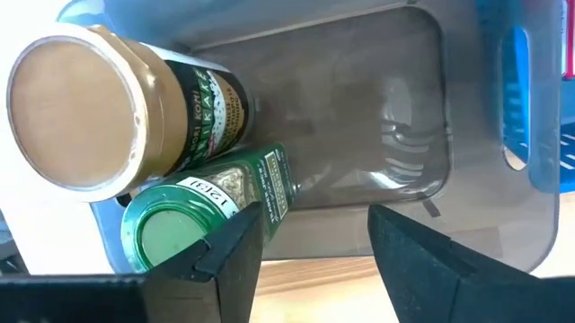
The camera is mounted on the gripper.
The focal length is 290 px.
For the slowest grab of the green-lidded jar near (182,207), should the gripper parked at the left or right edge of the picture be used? right
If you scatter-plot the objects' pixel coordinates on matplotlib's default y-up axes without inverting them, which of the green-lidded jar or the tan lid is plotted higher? the green-lidded jar
